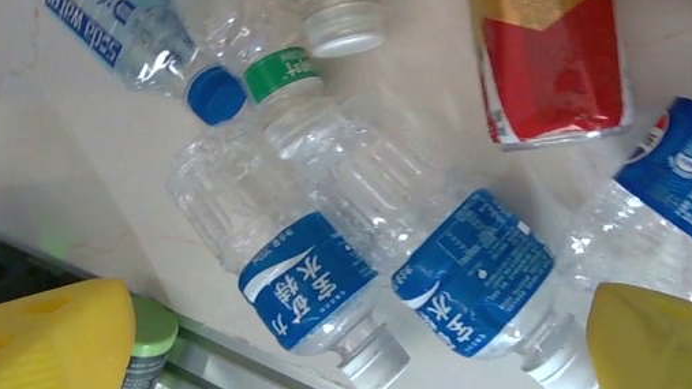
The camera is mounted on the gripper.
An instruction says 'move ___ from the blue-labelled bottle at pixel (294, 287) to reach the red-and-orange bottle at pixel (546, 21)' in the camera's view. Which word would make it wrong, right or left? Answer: left
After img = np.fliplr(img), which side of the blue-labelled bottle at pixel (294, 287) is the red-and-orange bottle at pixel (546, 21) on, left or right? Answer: left
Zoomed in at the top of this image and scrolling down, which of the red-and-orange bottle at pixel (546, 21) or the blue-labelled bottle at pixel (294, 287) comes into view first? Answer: the red-and-orange bottle
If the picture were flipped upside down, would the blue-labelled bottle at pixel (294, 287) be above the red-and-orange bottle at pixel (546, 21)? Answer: yes
